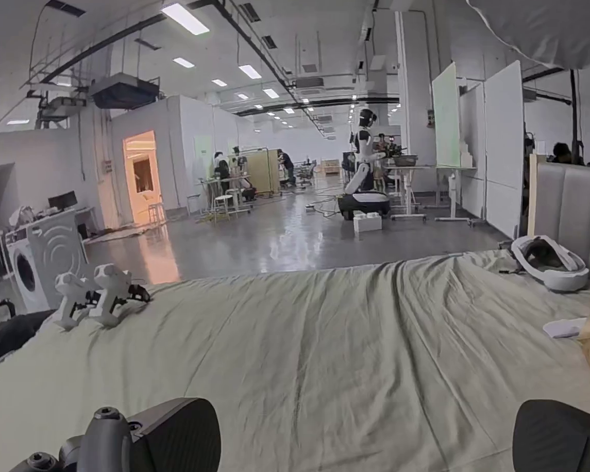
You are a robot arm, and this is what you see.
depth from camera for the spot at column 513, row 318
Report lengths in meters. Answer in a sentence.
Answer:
In this image, the depth of the spot at column 513, row 318 is roughly 0.51 m.
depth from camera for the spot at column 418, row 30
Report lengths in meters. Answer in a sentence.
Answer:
In this image, the depth of the spot at column 418, row 30 is roughly 4.71 m.
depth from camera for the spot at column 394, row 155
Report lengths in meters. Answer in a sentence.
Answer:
In this image, the depth of the spot at column 394, row 155 is roughly 3.88 m.
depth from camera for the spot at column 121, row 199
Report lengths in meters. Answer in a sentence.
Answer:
In this image, the depth of the spot at column 121, row 199 is roughly 6.73 m.
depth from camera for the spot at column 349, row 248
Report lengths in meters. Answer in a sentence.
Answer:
In this image, the depth of the spot at column 349, row 248 is roughly 2.92 m.
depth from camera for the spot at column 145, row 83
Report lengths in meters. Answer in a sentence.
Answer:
In this image, the depth of the spot at column 145, row 83 is roughly 5.97 m.
